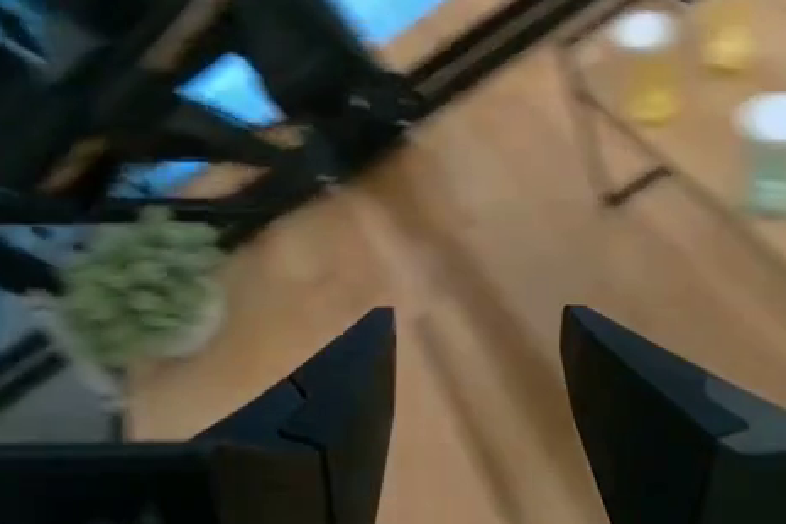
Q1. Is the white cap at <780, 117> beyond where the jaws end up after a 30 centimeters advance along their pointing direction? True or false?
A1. False

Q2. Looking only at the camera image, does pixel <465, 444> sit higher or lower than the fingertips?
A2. Lower

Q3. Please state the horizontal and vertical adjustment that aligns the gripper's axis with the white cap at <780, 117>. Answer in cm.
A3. right by 12.9, then up by 2.2

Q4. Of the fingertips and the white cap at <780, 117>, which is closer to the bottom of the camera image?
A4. The fingertips

